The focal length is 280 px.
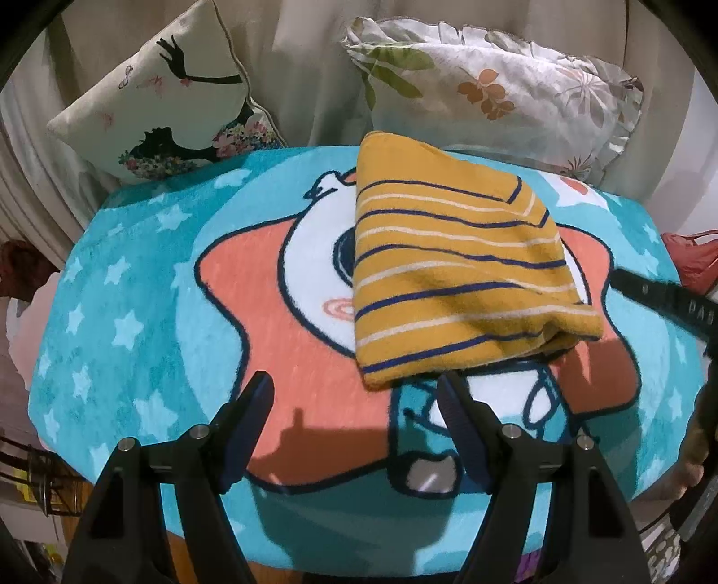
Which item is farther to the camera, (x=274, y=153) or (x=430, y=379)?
(x=274, y=153)

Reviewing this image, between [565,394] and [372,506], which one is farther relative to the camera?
[565,394]

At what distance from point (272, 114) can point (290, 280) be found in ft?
1.04

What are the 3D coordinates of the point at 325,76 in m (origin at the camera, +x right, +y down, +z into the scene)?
(-0.042, -0.317, 0.294)

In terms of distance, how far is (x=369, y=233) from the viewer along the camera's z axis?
0.22m

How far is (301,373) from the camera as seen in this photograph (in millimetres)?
210

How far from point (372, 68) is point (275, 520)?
472 mm

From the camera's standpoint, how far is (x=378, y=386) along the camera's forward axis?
204 mm

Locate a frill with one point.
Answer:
(505, 44)

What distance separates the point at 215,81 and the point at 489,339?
0.40m

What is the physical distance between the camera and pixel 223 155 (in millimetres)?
344

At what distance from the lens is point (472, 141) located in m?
0.33

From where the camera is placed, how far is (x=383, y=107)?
0.31 meters

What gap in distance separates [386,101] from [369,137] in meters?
0.06

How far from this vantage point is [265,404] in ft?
0.34

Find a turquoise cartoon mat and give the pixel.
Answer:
(135, 292)

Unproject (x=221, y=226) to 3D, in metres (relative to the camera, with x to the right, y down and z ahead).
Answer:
(-0.161, -0.089, 0.295)

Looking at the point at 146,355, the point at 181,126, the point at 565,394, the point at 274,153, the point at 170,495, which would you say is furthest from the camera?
the point at 274,153

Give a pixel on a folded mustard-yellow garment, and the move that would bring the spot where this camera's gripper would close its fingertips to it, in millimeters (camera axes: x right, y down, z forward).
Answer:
(453, 270), offset (68, -56, 51)

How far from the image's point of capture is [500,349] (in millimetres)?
177
